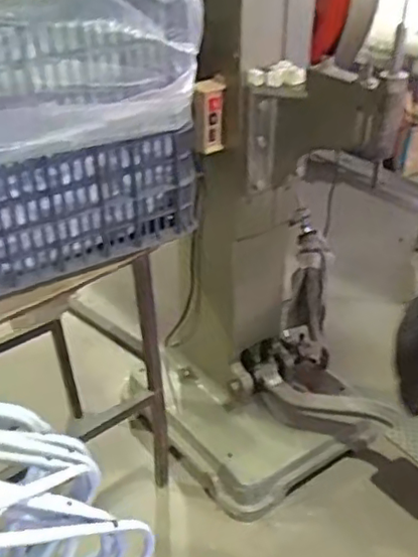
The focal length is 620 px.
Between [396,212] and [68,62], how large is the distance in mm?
2169

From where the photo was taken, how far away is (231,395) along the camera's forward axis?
5.087 ft

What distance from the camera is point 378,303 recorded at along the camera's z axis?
2352mm

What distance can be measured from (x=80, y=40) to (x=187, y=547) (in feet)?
3.39

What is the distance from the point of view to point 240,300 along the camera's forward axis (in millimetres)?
1496

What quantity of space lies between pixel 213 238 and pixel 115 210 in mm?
366

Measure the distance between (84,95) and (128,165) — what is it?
0.15 metres

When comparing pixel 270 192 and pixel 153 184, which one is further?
pixel 270 192

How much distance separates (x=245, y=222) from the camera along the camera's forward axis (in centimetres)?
136.3

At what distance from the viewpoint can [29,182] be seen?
3.094 feet

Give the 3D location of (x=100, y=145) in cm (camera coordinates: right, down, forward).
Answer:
(-15.8, -18.7, 95.0)

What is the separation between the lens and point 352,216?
9.008 ft

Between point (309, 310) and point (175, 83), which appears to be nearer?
point (175, 83)

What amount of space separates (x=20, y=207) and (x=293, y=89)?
1.711 ft

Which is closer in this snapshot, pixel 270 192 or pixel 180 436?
pixel 270 192

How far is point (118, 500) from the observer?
144.7 cm

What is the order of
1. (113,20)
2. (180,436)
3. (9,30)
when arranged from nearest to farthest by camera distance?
(9,30) → (113,20) → (180,436)

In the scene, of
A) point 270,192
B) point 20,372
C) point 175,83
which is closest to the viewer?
point 175,83

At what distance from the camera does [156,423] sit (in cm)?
136.5

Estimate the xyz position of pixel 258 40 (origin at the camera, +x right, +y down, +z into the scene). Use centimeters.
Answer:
(9.1, -42.1, 120.9)

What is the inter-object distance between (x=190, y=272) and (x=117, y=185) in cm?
51.8

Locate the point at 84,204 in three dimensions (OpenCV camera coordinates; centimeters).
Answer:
(-19.5, -10.9, 100.4)

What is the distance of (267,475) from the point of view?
141.4 centimetres
